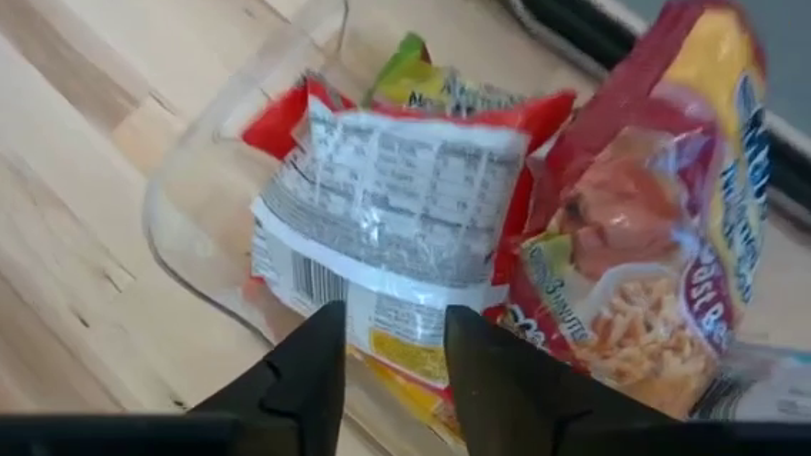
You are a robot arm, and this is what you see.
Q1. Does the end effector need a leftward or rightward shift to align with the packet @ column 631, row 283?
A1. right

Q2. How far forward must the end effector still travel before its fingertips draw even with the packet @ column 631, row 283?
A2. roughly 0.014 metres

